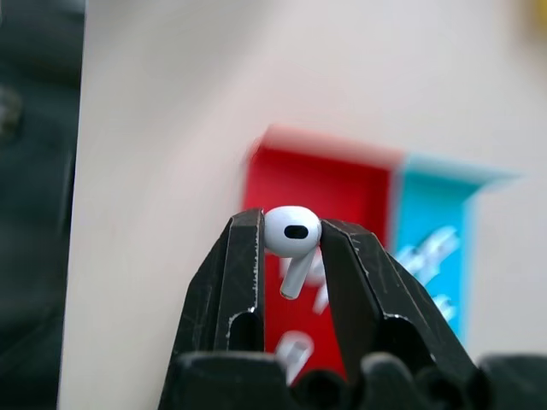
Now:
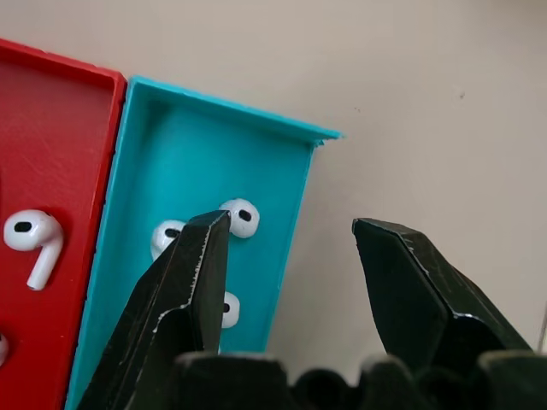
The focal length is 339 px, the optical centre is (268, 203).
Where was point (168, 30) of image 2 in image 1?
[368, 93]
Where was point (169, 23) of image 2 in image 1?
[368, 89]
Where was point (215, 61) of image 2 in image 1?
[399, 112]
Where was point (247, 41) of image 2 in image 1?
[417, 96]
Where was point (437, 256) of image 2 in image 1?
on the gripper
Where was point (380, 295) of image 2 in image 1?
on the gripper
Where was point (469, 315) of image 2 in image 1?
on the gripper
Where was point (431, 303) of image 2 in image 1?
on the gripper
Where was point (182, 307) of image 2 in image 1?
on the gripper
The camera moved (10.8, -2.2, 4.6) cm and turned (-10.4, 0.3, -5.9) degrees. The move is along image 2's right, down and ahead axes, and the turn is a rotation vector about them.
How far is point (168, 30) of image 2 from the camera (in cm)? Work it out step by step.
Match in image 1: (368, 93)
Lens distortion: small
Without the rotation = (368, 93) rotated by (10.4, -0.3, 5.9) degrees = (389, 32)
Parallax in x = 389 - 168 = 221 px
Pixels from centre = 389 - 268 = 121 px
Depth = (focal length * move right - pixels from centre * move ahead) / parallax = (339 * 10.8 - 121 * 4.6) / 221 = (3661.2 - 556.6) / 221 = 3104.6 / 221 = 14.0 cm
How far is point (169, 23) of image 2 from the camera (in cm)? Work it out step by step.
Match in image 1: (368, 89)
Lens distortion: small
Without the rotation = (368, 89) rotated by (10.4, -0.3, 5.9) degrees = (389, 28)
Parallax in x = 389 - 169 = 220 px
Pixels from centre = 389 - 268 = 121 px
Depth = (focal length * move right - pixels from centre * move ahead) / parallax = (339 * 10.8 - 121 * 4.6) / 220 = (3661.2 - 556.6) / 220 = 3104.6 / 220 = 14.1 cm
